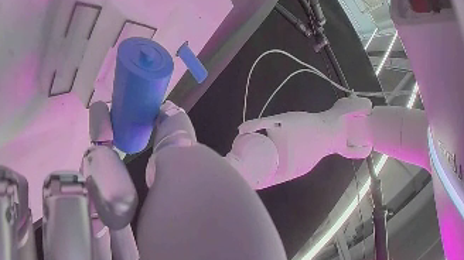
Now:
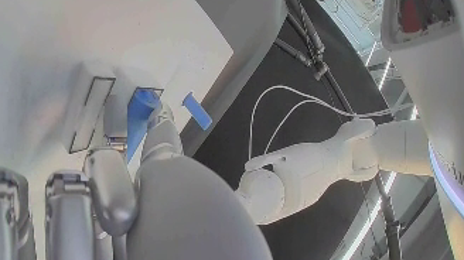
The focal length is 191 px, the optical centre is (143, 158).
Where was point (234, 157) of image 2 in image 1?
[227, 118]
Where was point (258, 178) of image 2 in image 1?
[251, 142]
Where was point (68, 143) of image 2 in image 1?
[47, 84]
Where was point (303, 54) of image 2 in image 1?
[303, 24]
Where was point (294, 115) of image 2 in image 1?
[292, 82]
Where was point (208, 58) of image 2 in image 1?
[207, 7]
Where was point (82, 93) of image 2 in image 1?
[63, 25]
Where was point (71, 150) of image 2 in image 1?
[51, 92]
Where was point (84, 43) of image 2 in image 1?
out of view
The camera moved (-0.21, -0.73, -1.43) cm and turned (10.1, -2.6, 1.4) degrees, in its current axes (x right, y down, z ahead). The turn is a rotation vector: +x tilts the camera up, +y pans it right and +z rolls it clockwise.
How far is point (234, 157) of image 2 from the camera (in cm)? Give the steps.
Same point in image 1: (227, 118)
Lens distortion: too large to triangulate
Depth by eye ≈ 67.0 cm
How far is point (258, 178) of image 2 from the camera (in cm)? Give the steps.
Same point in image 1: (251, 142)
Lens distortion: too large to triangulate
Depth by eye ≈ 31.0 cm
